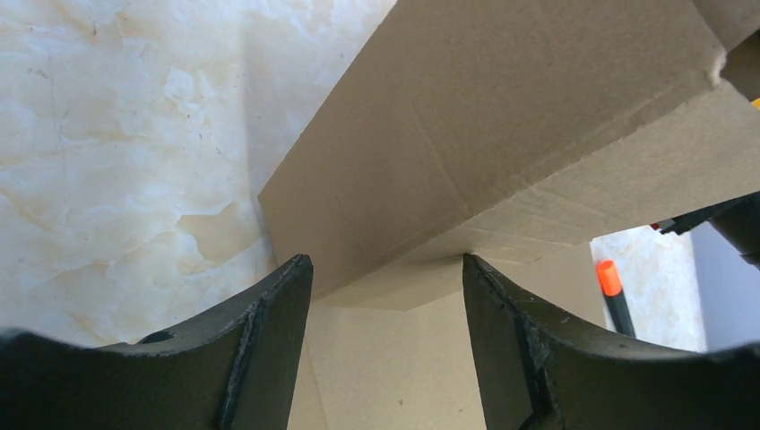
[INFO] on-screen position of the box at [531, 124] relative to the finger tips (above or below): above
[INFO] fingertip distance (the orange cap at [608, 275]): 0.383 meters
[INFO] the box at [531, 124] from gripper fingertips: 0.079 meters
